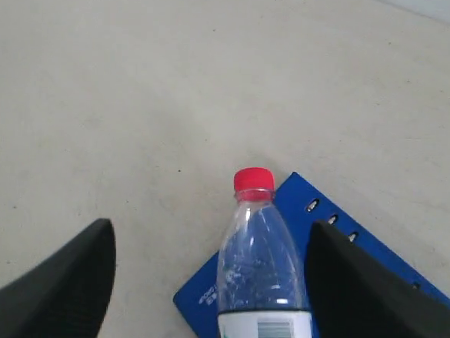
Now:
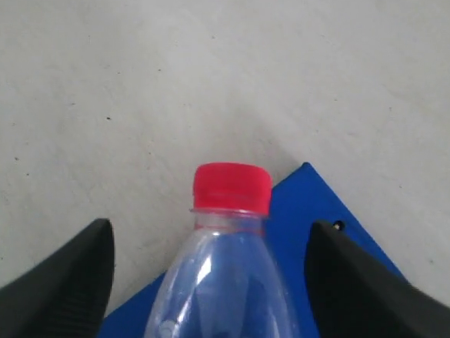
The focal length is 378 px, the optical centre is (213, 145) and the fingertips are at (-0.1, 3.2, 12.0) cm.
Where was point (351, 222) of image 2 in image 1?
[323, 199]
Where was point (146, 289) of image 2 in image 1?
[211, 259]
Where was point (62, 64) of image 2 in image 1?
[148, 146]
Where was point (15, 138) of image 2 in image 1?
[125, 190]
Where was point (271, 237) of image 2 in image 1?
[280, 209]
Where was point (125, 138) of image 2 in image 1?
[190, 179]
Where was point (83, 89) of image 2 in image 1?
[162, 157]
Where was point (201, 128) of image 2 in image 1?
[233, 166]
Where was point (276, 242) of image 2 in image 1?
[283, 215]
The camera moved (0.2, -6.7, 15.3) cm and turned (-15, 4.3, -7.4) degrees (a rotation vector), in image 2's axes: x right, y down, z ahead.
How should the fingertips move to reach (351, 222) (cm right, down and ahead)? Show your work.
In image 1: (323, 199)
Lens distortion: small
With the camera's turn undone = (323, 199) rotated by (15, -4.3, 7.4) degrees = (291, 111)
Shift in y = 111 - 222 = -111 px
Pixels from centre = 111 - 145 = -34 px
Depth = (focal length * move down - pixels from centre * move ahead) / shift = (378 * (-6.7) - (-34) * 15.3) / (-111) = (-2532.6 - (-520.2)) / (-111) = -2012.4 / (-111) = 18.1 cm
Right of the camera = (x - centre x) * depth / focal length = (351 - 213) * 18.1 / 378 = 6.6 cm
Down from the camera = (y - centre y) * depth / focal length = (222 - 145) * 18.1 / 378 = 3.7 cm
Offset = (right, down, depth) - fingertips = (6.6, 3.7, 18.1) - (-0.1, 3.2, 12.0) = (6.7, 0.5, 6.1) cm
Would the fingertips close on that exact spot? no
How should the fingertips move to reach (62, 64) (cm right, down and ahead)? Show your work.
In image 1: (148, 146)
Lens distortion: small
With the camera's turn undone = (148, 146) rotated by (15, -4.3, 7.4) degrees = (122, 33)
Shift in x = 122 - 62 = 60 px
Pixels from centre = 122 - 213 = -91 px
Depth = (focal length * move right - pixels from centre * move ahead) / shift = (378 * 0.2 - (-91) * 15.3) / 60 = (75.6 - (-1392.3)) / 60 = 1467.9 / 60 = 24.5 cm
Right of the camera = (x - centre x) * depth / focal length = (62 - 213) * 24.5 / 378 = -9.8 cm
Down from the camera = (y - centre y) * depth / focal length = (64 - 145) * 24.5 / 378 = -5.2 cm
Offset = (right, down, depth) - fingertips = (-9.8, -5.2, 24.5) - (-0.1, 3.2, 12.0) = (-9.7, -8.4, 12.5) cm
Would the fingertips close on that exact spot? no
